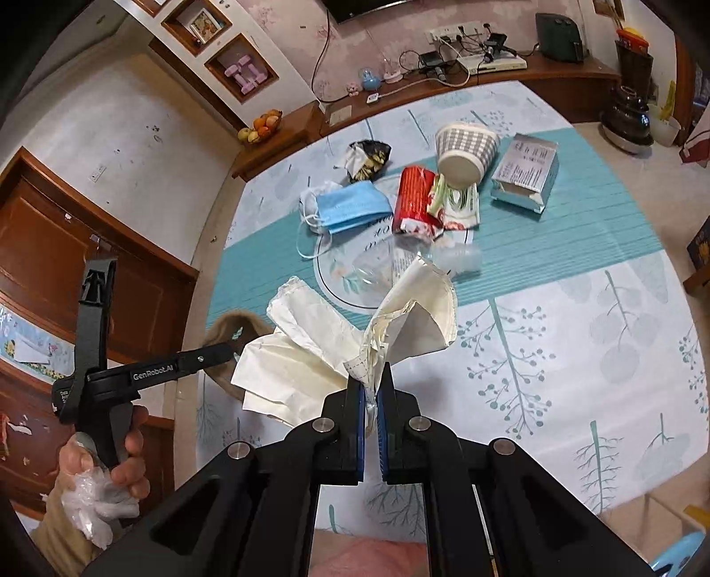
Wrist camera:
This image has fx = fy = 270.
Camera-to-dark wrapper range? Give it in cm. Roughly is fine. roughly 34 centimeters
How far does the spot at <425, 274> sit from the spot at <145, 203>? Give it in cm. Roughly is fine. roughly 248 centimeters
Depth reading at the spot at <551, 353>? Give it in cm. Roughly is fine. roughly 19 centimeters
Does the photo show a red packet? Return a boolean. true
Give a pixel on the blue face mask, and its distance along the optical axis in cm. <350, 206>, 32 centimeters
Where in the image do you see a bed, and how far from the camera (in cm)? can't see any bed
